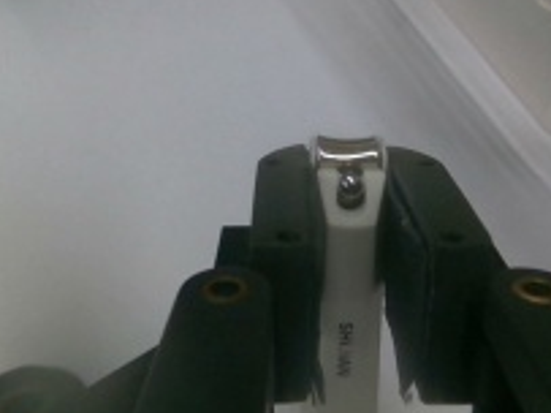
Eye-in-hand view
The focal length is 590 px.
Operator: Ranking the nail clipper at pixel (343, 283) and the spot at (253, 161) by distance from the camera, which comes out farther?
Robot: The spot at (253, 161) is further away.
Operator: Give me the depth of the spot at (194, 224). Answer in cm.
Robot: About 21.0 cm from the camera.
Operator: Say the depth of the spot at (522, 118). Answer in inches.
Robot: Roughly 7.8 in from the viewpoint.
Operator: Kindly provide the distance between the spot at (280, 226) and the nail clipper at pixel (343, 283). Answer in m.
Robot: I'd say 0.017 m.
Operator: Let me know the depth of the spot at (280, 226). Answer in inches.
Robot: Roughly 3.1 in from the viewpoint.
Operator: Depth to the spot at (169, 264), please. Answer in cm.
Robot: That's 20.6 cm.
